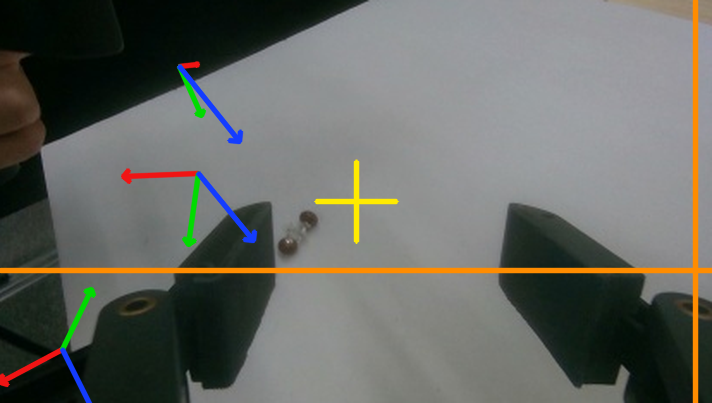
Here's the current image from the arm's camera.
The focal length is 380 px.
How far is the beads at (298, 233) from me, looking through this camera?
The beads at (298, 233) sits about 228 millimeters away.
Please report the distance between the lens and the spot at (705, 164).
216 millimeters, roughly.
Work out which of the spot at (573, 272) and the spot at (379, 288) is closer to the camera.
Looks like the spot at (573, 272).
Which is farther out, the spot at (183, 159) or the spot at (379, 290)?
I think the spot at (183, 159).
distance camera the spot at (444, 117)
It's about 276 millimeters away.
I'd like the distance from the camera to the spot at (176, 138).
It's 310 millimeters away.
